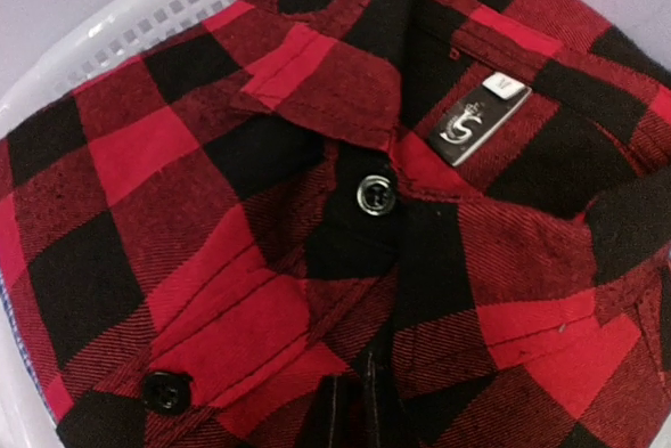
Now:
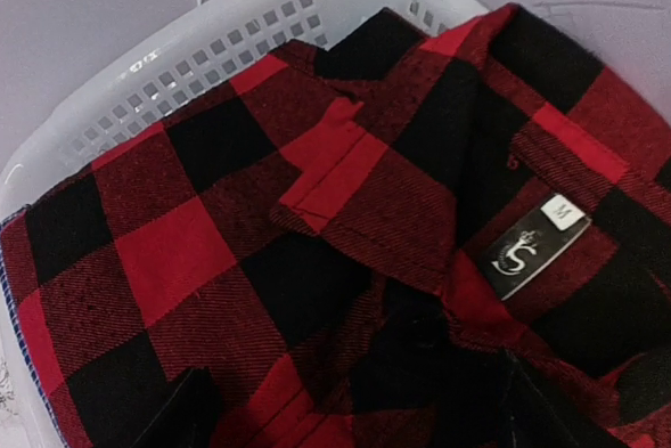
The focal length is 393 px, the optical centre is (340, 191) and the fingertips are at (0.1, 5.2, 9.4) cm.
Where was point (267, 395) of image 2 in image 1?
[217, 246]
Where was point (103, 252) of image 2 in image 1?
[76, 153]
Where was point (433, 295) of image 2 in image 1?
[380, 151]
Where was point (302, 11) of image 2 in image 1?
out of view
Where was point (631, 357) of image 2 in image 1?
[594, 196]
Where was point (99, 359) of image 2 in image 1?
[62, 239]
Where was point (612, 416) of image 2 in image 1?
[585, 257]
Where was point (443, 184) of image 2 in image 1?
[386, 59]
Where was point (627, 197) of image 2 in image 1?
[563, 66]
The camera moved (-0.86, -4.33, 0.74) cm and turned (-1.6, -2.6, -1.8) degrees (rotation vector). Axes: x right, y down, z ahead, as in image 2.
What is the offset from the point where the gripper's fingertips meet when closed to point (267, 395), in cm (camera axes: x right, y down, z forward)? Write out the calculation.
Match in image 1: (217, 246)
Lens distortion: too large to triangulate
Depth by eye ~ 9.3 cm
Right of the camera ~ -1.9 cm
Down from the camera ~ 5.4 cm
From the fingertips = (right, down, depth) - fingertips = (-1.9, 5.4, 9.3) - (0.1, 5.2, 9.4) = (-2.0, 0.2, -0.1) cm
Between the fingers? maybe
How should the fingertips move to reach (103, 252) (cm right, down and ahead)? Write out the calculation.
Match in image 1: (76, 153)
Lens distortion: too large to triangulate
Depth by eye ~ 12.3 cm
Right of the camera ~ -8.6 cm
Down from the camera ~ 2.2 cm
From the fingertips = (right, down, depth) - fingertips = (-8.6, 2.2, 12.3) - (0.1, 5.2, 9.4) = (-8.7, -3.0, 2.9) cm
Between the fingers? no
